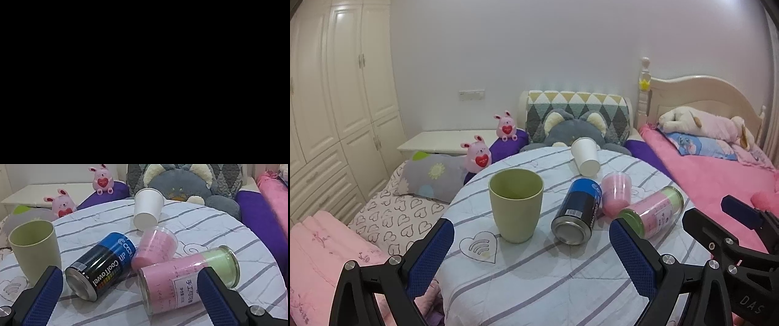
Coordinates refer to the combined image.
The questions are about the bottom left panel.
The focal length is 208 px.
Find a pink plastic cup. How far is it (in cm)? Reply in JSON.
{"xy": [155, 248], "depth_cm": 31.1}
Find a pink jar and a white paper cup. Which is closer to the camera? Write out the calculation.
Pink jar: at (185, 280), depth ~ 23.7 cm
White paper cup: at (148, 208), depth ~ 44.1 cm
Comparison: 23.7 < 44.1
Answer: pink jar
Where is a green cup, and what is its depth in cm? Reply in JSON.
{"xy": [35, 250], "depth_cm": 27.3}
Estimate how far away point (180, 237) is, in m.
0.415
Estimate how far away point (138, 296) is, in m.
0.294
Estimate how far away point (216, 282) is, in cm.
9.6
